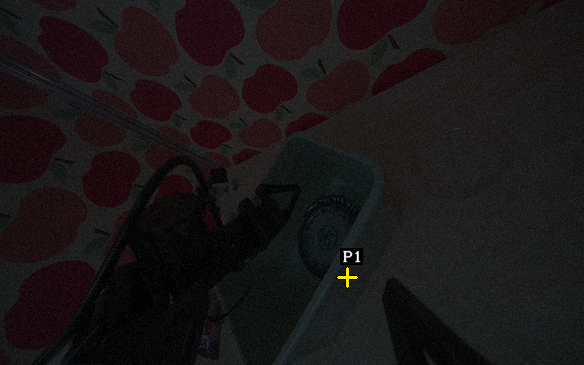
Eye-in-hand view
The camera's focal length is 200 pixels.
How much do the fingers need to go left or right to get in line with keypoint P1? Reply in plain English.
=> I'd say 0.086 m right.
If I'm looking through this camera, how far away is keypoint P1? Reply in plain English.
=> It's 0.324 m away.
